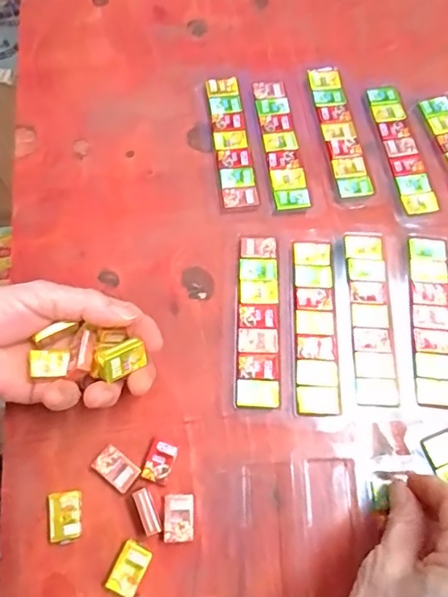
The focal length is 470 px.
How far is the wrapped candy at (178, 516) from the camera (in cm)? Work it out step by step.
Edges: (178, 494), (178, 543)
Actual span ≈ 2.8 cm
Apparent span = 543 − 494 = 49 px
Depth = focal length × actual span / apparent span = 470 × 2.8 / 49 = 26.9 cm
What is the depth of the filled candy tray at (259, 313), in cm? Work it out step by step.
Edges: (257, 237), (257, 408)
Actual span ≈ 11.5 cm
Apparent span = 408 − 237 = 171 px
Depth = focal length × actual span / apparent span = 470 × 11.5 / 171 = 31.6 cm
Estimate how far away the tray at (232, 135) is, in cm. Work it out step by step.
Edges: (220, 78), (241, 208)
Actual span ≈ 10.3 cm
Apparent span = √((241 − 220)² + (208 − 78)²) = 132 px
Depth = focal length × actual span / apparent span = 470 × 10.3 / 132 = 36.7 cm
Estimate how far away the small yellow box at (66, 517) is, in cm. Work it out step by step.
Edges: (63, 491), (65, 543)
Actual span ≈ 3.0 cm
Apparent span = √((65 − 63)² + (543 − 491)²) = 52 px
Depth = focal length × actual span / apparent span = 470 × 3.0 / 52 = 27.1 cm
